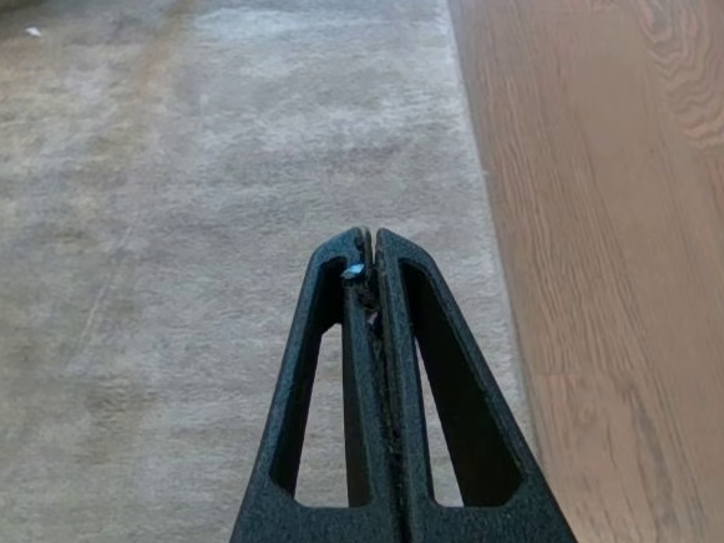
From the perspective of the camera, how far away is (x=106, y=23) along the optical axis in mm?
1247

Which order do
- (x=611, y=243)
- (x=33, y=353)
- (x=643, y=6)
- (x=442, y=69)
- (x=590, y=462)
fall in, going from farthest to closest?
(x=643, y=6)
(x=442, y=69)
(x=611, y=243)
(x=33, y=353)
(x=590, y=462)

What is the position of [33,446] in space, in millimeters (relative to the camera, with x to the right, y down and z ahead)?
(-346, 183, 796)

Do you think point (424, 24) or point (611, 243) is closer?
point (611, 243)

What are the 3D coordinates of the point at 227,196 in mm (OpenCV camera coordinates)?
(-177, -95, 1015)

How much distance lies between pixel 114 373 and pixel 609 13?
3.003 ft

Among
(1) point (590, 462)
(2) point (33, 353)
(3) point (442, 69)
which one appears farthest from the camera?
(3) point (442, 69)

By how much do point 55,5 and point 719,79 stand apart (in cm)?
101.9

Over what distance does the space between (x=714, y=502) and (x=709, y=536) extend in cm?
3.5

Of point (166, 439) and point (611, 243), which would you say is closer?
point (166, 439)

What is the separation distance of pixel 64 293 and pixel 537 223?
577 millimetres

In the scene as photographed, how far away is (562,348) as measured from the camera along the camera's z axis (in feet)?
2.882

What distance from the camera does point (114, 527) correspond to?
74.4cm

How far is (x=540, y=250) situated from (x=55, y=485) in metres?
0.602

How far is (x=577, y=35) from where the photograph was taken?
4.014ft

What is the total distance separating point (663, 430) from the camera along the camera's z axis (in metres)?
0.820

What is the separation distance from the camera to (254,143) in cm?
107.6

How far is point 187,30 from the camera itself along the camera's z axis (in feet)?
4.041

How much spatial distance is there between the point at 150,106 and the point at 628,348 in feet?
2.340

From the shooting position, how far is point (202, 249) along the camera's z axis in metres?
0.960

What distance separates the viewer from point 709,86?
3.780 ft

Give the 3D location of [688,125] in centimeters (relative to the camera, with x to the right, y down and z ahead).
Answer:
(42.9, -19.3, 110.2)
